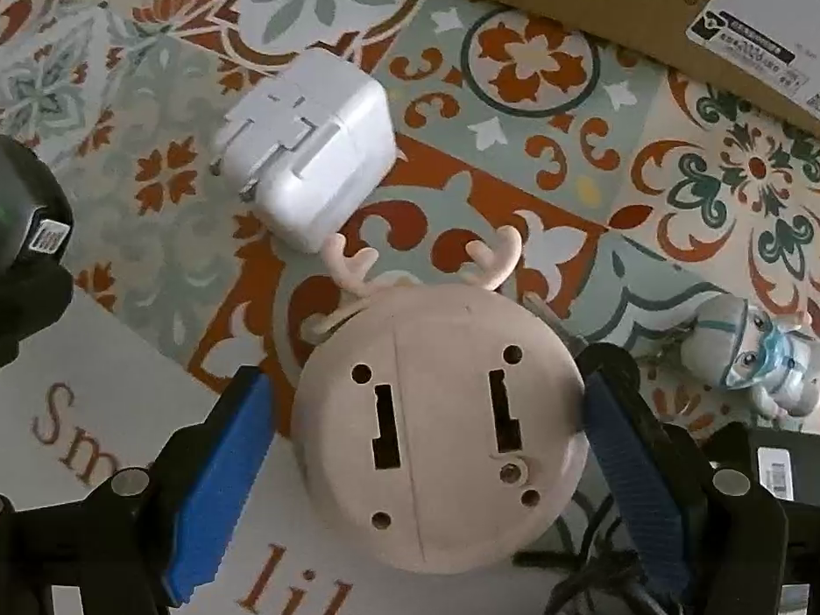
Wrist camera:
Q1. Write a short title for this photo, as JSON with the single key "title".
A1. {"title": "Gripper Over a Patterned Surface with Small Objects"}

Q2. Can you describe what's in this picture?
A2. A gripper with two blue pads is positioned around a round pinkish object with antlers, with a white plug-like block, a small figurine and other items nearby on a colorful tile-patterned surface.

Q3. Could you tell me whether the white charger seen at x=317, y=148 would fit into a gap 1.9 centimetres wide? (yes/no)
A3. no

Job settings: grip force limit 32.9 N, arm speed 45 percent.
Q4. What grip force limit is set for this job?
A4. 32.9 N

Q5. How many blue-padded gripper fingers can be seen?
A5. There are two blue-padded gripper fingers.

